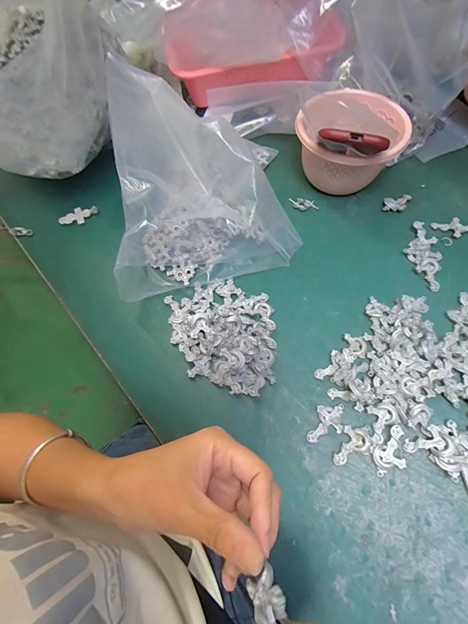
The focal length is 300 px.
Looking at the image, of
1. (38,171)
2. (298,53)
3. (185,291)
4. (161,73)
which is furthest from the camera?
(161,73)

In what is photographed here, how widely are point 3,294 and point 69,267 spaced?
1150 millimetres

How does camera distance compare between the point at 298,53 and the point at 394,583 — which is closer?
the point at 394,583

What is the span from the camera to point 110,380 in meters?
1.137

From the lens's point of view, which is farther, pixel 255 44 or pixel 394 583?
pixel 255 44

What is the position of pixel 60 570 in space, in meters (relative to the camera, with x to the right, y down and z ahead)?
(-0.116, 0.173, 0.200)

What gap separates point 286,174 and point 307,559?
1.638 ft

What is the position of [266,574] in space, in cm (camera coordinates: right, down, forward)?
(1.6, 12.7, 14.5)

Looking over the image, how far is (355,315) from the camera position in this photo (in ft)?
1.237

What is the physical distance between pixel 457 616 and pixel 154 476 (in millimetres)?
294

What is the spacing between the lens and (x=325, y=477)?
0.302 metres

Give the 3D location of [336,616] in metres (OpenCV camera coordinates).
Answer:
(0.087, 0.259, 0.254)

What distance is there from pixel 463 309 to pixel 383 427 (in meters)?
0.186

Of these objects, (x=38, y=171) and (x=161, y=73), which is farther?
(x=161, y=73)

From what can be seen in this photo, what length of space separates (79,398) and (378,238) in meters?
1.120

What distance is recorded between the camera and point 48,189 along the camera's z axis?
0.472 m

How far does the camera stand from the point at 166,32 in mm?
441

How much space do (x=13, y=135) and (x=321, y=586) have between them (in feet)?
2.187

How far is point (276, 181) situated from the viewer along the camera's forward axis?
0.482 metres

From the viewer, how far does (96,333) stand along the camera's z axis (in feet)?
1.287

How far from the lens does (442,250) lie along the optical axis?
1.368 ft

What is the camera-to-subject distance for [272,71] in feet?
1.635

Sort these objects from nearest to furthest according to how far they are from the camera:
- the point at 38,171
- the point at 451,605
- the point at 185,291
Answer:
the point at 451,605
the point at 185,291
the point at 38,171
